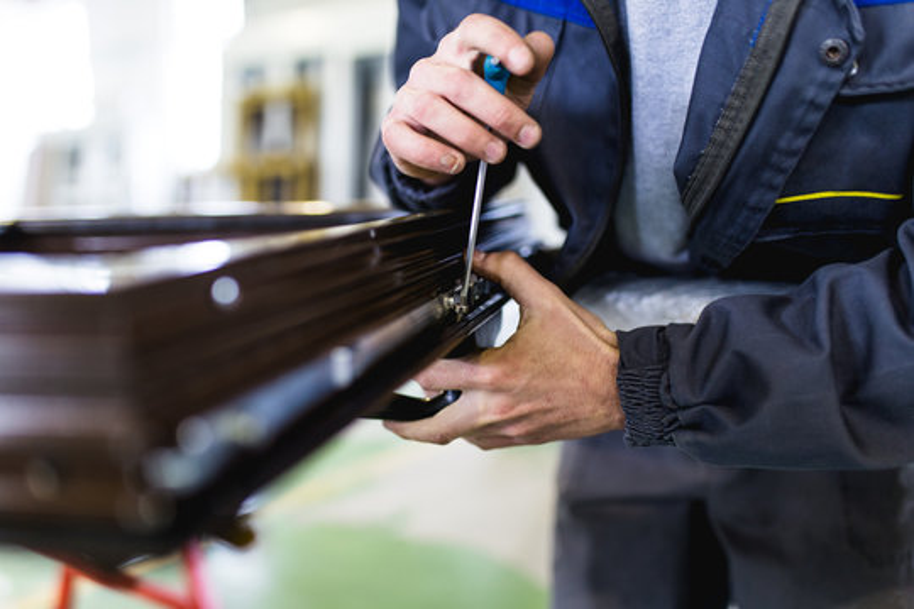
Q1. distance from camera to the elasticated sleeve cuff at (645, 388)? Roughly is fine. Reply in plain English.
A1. As far as I can tell, the elasticated sleeve cuff at (645, 388) is 59 centimeters from the camera.

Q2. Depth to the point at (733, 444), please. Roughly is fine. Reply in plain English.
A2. Along the camera's viewing axis, the point at (733, 444) is 57 centimeters out.

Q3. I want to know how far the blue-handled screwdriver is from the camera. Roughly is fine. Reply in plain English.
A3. Seen from the camera, the blue-handled screwdriver lies at a depth of 55 centimeters.

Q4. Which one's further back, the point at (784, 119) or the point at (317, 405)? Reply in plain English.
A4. From the camera's viewpoint, the farther of the point at (784, 119) and the point at (317, 405) is the point at (784, 119).

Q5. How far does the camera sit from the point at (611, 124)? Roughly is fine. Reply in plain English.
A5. From the viewpoint of this photo, the point at (611, 124) is 68 centimeters away.

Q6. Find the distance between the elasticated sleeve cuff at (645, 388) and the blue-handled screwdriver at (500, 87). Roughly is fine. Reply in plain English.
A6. The vector from the elasticated sleeve cuff at (645, 388) to the blue-handled screwdriver at (500, 87) has a length of 23 centimeters.

